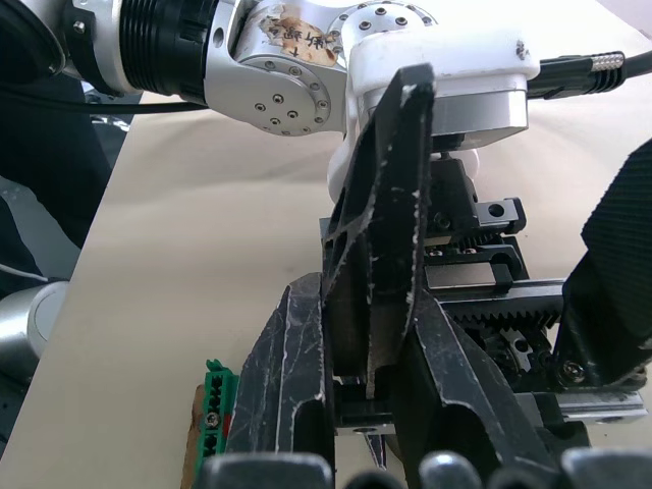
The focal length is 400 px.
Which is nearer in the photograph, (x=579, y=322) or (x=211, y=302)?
(x=579, y=322)

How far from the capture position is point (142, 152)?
0.259 m

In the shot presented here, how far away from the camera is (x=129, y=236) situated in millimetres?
215

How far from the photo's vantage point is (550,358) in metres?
0.104

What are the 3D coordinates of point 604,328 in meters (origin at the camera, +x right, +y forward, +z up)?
(0.061, 0.089, -0.017)

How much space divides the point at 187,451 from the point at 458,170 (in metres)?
0.136

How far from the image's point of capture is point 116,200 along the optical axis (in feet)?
0.767

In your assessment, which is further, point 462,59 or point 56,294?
point 56,294

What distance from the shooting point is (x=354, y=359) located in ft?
0.246

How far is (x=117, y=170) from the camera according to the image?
25.0 cm

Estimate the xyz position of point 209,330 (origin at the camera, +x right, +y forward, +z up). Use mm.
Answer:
(-53, 178, -36)

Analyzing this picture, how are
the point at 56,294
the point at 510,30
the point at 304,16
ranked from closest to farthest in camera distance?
1. the point at 510,30
2. the point at 304,16
3. the point at 56,294

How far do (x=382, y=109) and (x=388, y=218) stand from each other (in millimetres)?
17

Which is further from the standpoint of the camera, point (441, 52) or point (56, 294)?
point (56, 294)

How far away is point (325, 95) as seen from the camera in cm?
19.0

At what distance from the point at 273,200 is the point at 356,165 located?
6.28 inches

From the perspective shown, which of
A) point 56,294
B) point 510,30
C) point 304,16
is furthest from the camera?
point 56,294

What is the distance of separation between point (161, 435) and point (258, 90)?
155mm

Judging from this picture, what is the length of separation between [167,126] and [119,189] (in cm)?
6.1

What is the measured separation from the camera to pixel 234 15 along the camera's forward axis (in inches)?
7.07

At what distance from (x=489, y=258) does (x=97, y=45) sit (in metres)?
0.194

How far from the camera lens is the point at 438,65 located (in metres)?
0.091

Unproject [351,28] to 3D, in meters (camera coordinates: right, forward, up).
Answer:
(0.010, 0.184, 0.103)
